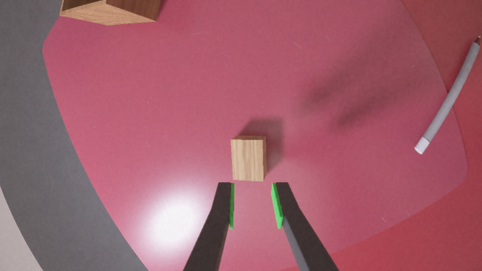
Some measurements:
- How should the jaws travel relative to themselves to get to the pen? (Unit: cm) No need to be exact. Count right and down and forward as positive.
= (16, -7, 1)
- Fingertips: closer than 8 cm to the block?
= yes
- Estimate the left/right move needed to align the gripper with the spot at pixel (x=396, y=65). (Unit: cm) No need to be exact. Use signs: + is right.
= 11
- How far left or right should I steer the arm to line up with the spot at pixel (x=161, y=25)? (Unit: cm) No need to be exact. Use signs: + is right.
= -8
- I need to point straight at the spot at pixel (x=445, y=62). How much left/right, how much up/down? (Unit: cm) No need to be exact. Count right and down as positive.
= (16, -10)
